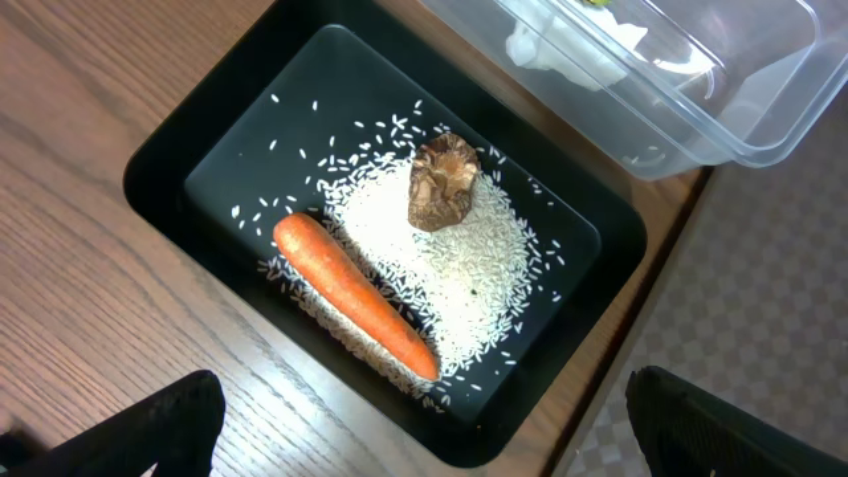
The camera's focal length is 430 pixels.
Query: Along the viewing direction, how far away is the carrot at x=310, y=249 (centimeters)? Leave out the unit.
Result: 25.3
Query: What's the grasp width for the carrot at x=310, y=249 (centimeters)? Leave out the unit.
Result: 2.4
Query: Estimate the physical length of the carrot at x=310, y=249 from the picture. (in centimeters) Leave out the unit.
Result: 12.8
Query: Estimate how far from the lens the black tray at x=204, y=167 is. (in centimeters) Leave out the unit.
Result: 28.4
